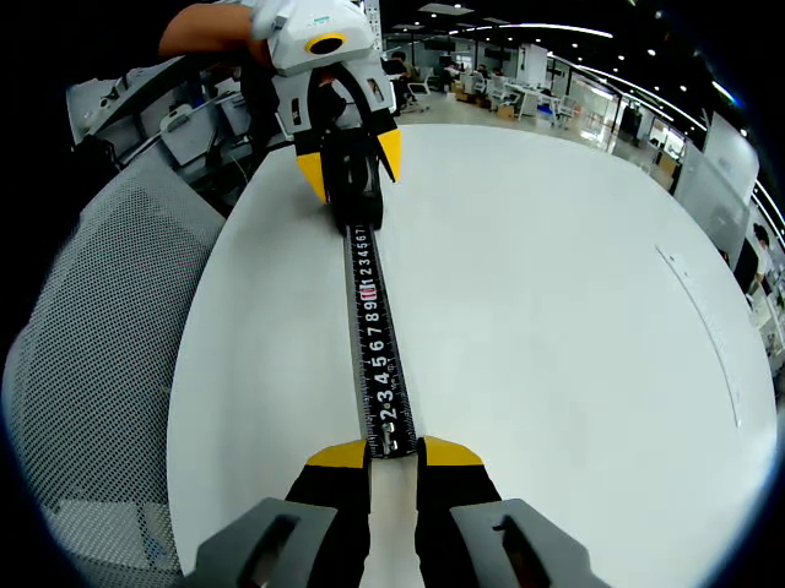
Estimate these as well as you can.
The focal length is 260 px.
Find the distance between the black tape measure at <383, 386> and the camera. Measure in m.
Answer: I'd say 0.134 m.
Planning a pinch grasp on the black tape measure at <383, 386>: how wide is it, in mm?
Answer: Looks like 23 mm.
